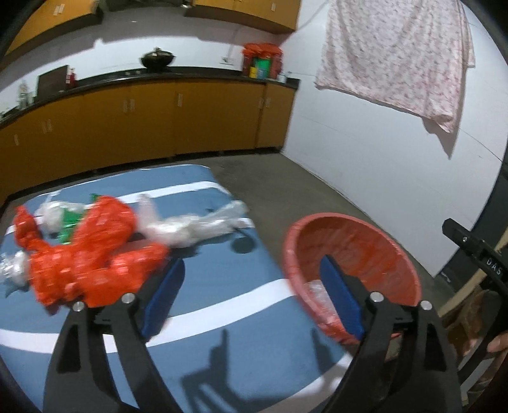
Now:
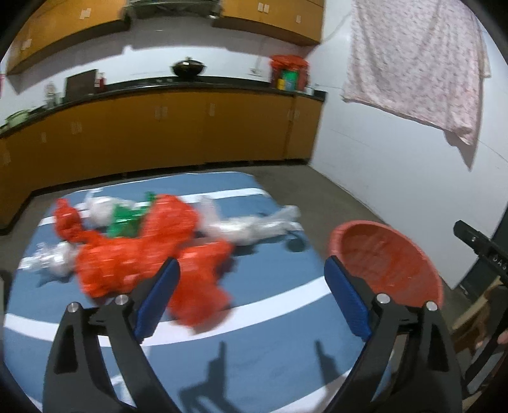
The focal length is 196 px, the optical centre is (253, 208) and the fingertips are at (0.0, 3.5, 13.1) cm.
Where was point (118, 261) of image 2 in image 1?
[58, 269]
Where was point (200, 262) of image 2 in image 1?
[129, 269]
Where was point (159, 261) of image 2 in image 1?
[89, 269]
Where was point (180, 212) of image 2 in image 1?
[110, 216]
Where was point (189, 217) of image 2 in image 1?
[120, 220]
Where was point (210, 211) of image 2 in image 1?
[148, 211]
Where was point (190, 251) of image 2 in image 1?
[120, 258]
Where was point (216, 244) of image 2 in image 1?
[149, 248]
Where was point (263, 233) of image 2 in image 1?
[204, 232]
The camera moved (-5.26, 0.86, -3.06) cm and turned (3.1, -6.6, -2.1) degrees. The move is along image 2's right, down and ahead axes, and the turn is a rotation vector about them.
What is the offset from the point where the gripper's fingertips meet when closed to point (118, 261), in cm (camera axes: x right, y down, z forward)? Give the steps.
Match in image 1: (58, 269)
Lens distortion: too large to triangulate
Estimated depth ≈ 17.1 cm
Right of the camera ≈ -14.8 cm
Down from the camera ≈ 5.8 cm
From the fingertips = (right, down, depth) - fingertips = (-14.8, 5.8, 17.1) - (0.0, 3.5, 13.1) = (-14.8, 2.3, 4.0) cm
Between the fingers? no
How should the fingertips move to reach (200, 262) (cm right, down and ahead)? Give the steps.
Match in image 1: (129, 269)
Lens distortion: too large to triangulate
Estimated depth ≈ 20.2 cm
Right of the camera ≈ -5.8 cm
Down from the camera ≈ 5.9 cm
From the fingertips = (right, down, depth) - fingertips = (-5.8, 5.9, 20.2) - (0.0, 3.5, 13.1) = (-5.8, 2.4, 7.1) cm
Between the fingers? no
